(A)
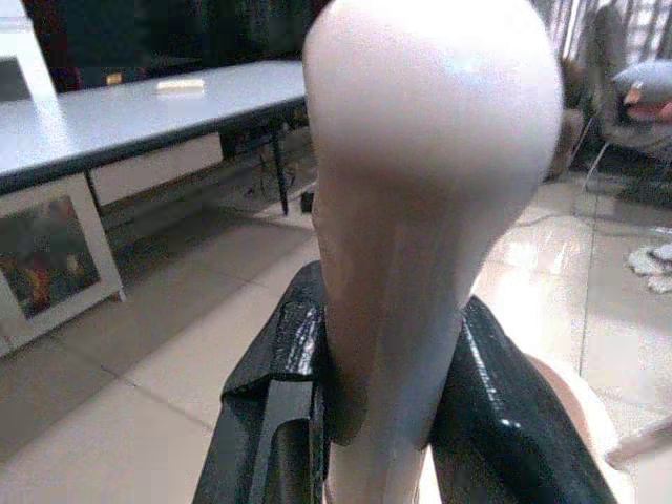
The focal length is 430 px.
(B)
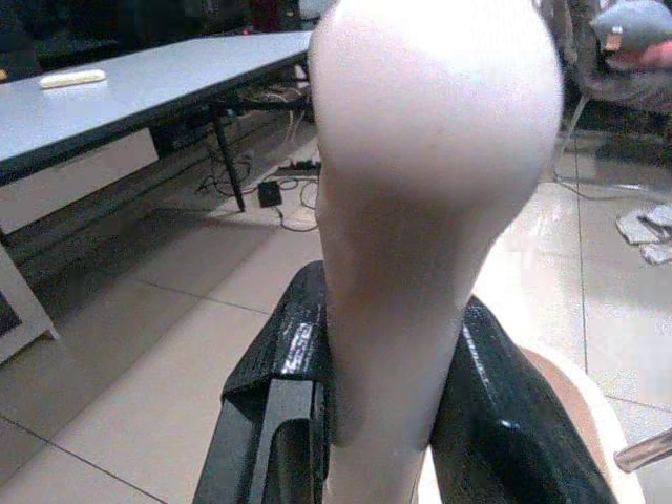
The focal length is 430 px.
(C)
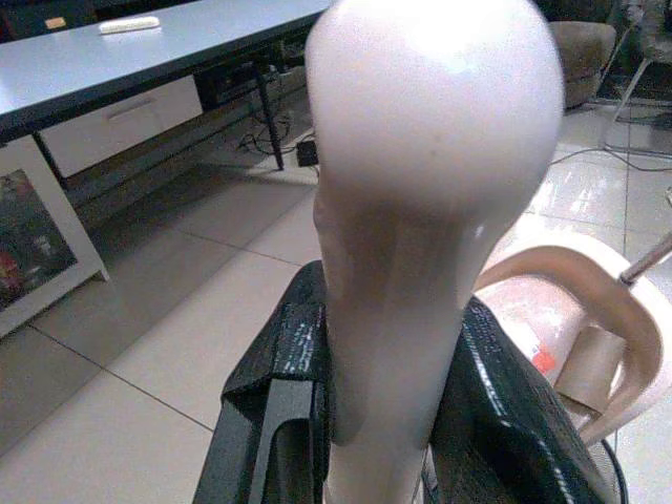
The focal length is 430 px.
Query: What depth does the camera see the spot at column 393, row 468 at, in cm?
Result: 8
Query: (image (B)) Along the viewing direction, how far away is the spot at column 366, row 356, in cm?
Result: 6
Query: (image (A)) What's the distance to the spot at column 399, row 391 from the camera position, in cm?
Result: 6
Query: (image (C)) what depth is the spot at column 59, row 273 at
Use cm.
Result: 120
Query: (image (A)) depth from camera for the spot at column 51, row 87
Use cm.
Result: 111
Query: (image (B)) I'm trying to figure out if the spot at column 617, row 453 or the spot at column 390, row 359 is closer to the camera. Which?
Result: spot at column 390, row 359
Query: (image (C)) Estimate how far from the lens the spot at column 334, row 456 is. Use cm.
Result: 8
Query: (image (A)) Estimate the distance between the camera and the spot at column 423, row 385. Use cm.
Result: 6
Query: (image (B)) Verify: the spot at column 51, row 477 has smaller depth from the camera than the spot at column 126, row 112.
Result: No.
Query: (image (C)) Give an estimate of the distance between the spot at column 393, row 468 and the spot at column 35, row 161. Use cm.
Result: 126
